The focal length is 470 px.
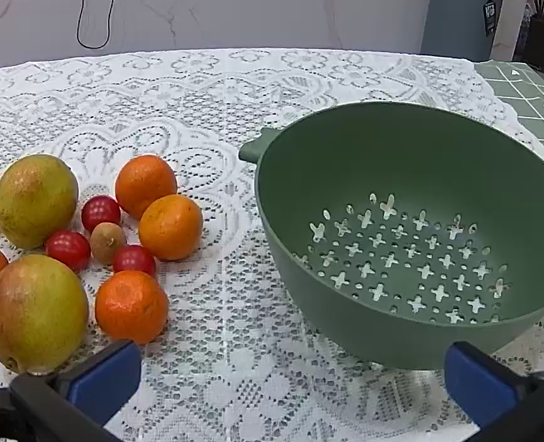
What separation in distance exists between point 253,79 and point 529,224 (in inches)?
13.98

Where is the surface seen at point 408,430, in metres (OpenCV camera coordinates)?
(0.072, 0.113, 0.228)

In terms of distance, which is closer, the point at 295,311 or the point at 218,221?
the point at 295,311

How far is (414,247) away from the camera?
33.1 cm

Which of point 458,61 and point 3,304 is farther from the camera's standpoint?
point 458,61

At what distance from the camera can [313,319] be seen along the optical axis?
0.238 metres

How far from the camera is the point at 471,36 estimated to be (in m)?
1.352

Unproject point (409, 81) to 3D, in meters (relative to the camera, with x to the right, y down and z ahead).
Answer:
(0.165, -0.171, 0.540)

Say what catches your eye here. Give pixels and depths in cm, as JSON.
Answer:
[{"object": "colander", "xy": [421, 237], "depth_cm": 33.8}]

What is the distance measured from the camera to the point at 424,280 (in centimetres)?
30.9

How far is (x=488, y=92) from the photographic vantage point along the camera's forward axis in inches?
20.98

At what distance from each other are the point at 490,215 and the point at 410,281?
8.1 centimetres

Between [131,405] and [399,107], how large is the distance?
0.861 feet

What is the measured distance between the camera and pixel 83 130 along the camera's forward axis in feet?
1.470

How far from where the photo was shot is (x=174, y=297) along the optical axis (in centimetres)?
29.8

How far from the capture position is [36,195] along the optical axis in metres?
0.293

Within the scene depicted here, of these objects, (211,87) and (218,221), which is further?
(211,87)

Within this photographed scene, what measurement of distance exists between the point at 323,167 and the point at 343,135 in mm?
26
